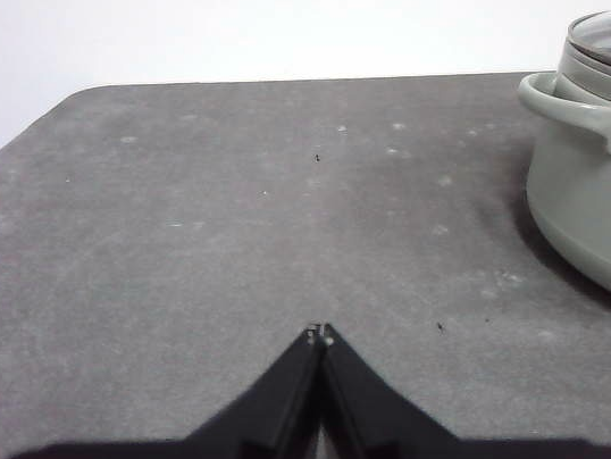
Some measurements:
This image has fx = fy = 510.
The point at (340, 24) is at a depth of 73 centimetres.
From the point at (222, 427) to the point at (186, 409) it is 19 centimetres.
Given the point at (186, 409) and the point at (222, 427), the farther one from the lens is the point at (186, 409).
